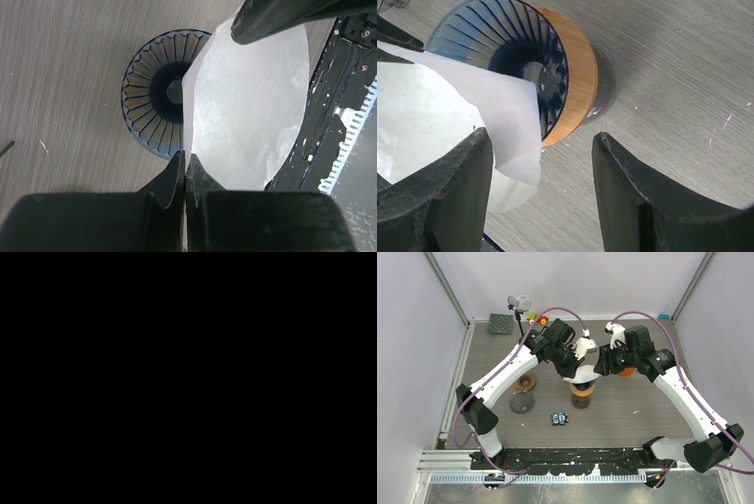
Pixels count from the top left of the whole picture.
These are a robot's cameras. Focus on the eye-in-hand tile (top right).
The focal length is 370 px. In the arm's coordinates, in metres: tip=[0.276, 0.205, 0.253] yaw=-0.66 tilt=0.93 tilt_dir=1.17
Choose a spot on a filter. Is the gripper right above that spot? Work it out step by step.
Filter: at (512, 114)
Spot straight below the gripper: (621, 113)
Offset right in the image ≈ -0.022 m
Offset up in the image ≈ 0.008 m
Image right, in the arm's axes = (cos(yaw), sin(yaw)) = (cos(-0.66), sin(-0.66)) = (0.790, -0.613)
Image up, in the arm's axes = (-sin(yaw), cos(yaw)) = (0.613, 0.790)
Move = offset right × image right + offset up × image up = -0.022 × (0.790, -0.613) + 0.008 × (0.613, 0.790) = (-0.012, 0.020) m
New position = tip + move = (0.276, 0.205) + (-0.012, 0.020) = (0.264, 0.225) m
Length of the move = √((-0.012)² + 0.020²) = 0.023 m
Lined up (within 0.02 m)? 0.023 ≥ 0.02, so no
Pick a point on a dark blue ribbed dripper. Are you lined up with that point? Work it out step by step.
Dark blue ribbed dripper: at (503, 46)
Spot straight below the gripper: (621, 113)
Offset right in the image ≈ -0.062 m
Offset up in the image ≈ 0.053 m
Image right, in the arm's axes = (cos(yaw), sin(yaw)) = (cos(-0.66), sin(-0.66)) = (0.790, -0.613)
Image up, in the arm's axes = (-sin(yaw), cos(yaw)) = (0.613, 0.790)
Move = offset right × image right + offset up × image up = -0.062 × (0.790, -0.613) + 0.053 × (0.613, 0.790) = (-0.016, 0.080) m
New position = tip + move = (0.276, 0.205) + (-0.016, 0.080) = (0.260, 0.285) m
Length of the move = √((-0.016)² + 0.080²) = 0.082 m
Lined up (within 0.02 m)? 0.082 ≥ 0.02, so no
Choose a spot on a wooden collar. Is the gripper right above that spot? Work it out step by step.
Wooden collar: at (579, 76)
Spot straight below the gripper: (621, 113)
Offset right in the image ≈ -0.009 m
Offset up in the image ≈ 0.031 m
Image right, in the arm's axes = (cos(yaw), sin(yaw)) = (cos(-0.66), sin(-0.66)) = (0.790, -0.613)
Image up, in the arm's axes = (-sin(yaw), cos(yaw)) = (0.613, 0.790)
Move = offset right × image right + offset up × image up = -0.009 × (0.790, -0.613) + 0.031 × (0.613, 0.790) = (0.012, 0.030) m
New position = tip + move = (0.276, 0.205) + (0.012, 0.030) = (0.288, 0.235) m
Length of the move = √(0.012² + 0.030²) = 0.032 m
Lined up (within 0.02 m)? 0.032 ≥ 0.02, so no
